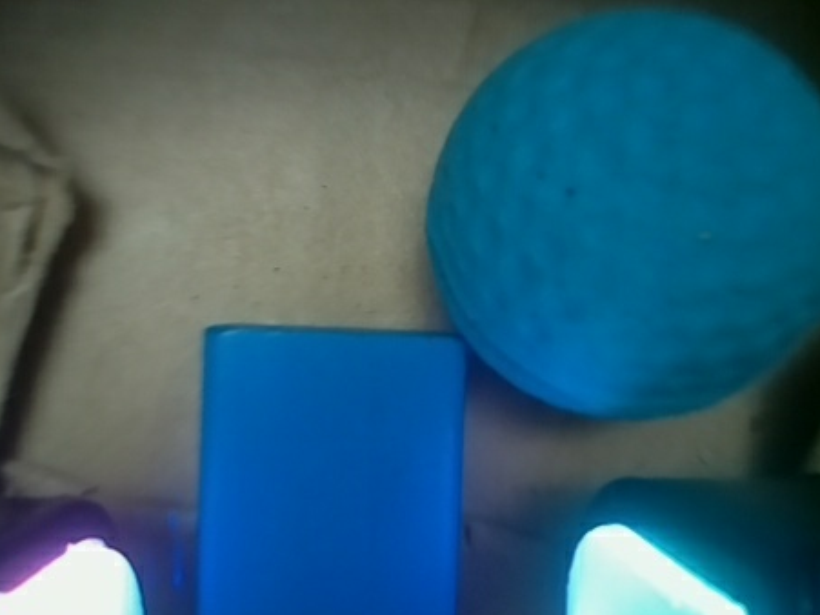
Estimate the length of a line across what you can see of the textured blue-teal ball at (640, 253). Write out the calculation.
Physical size ~ 3.9 cm
Edges: (640, 10), (640, 419)
Size in pixels = 419 - 10 = 409 px
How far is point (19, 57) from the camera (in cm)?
7.5
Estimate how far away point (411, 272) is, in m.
0.08
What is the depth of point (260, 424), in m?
0.06
